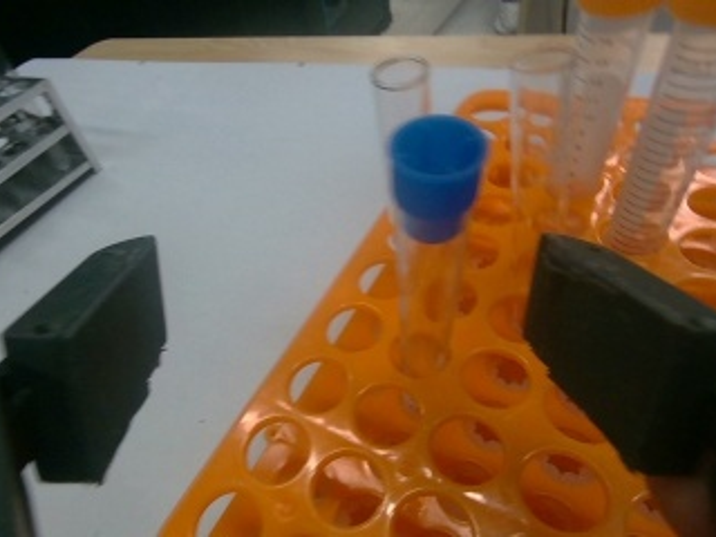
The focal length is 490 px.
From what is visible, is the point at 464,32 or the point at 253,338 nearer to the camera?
the point at 253,338

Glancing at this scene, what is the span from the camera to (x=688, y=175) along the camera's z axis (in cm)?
14.0

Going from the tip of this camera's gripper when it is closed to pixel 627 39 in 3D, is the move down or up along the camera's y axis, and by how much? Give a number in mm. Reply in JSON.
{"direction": "up", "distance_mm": 64}

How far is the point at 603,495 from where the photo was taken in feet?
0.380

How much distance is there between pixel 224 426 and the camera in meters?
0.191

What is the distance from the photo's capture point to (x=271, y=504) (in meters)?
0.121

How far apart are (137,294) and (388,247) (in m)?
0.110

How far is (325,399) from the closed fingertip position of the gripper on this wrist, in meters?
0.044

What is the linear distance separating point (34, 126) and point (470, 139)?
0.338 m

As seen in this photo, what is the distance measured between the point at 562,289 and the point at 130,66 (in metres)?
0.535

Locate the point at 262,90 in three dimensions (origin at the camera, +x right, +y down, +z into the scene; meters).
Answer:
(-0.079, -0.147, 0.397)

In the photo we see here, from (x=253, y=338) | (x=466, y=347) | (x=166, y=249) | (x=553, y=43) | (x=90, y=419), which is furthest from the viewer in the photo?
(x=553, y=43)

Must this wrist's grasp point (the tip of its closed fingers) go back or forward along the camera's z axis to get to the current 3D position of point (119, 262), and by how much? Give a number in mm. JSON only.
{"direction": "back", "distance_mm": 31}

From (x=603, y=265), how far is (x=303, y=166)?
24.9cm

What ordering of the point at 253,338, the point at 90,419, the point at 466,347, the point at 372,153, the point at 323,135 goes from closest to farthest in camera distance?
the point at 90,419 < the point at 466,347 < the point at 253,338 < the point at 372,153 < the point at 323,135

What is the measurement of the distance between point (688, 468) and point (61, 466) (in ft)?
0.294

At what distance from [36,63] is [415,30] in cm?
177.9

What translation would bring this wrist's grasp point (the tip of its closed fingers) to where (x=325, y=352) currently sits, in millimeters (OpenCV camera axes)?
(-8, 20, 39)

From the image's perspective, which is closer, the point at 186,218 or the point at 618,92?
the point at 618,92

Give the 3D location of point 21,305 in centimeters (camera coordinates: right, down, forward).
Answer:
(-19.1, 2.1, 25.8)

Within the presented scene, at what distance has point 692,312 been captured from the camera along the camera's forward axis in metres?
0.069

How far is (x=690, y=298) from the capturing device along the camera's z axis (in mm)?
73

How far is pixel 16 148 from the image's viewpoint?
0.299 metres

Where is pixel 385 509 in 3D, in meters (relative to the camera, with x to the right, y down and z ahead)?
(0.006, 0.058, 0.117)

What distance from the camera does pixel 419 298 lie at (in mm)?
114

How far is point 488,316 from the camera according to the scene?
6.00 inches

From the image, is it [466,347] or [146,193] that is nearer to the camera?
[466,347]
